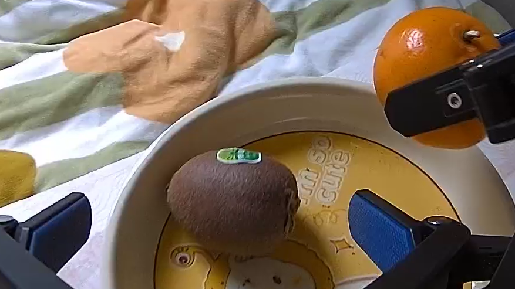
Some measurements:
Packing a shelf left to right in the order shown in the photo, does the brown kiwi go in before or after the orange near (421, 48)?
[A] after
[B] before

B

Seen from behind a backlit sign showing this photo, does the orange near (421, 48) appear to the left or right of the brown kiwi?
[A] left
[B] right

A

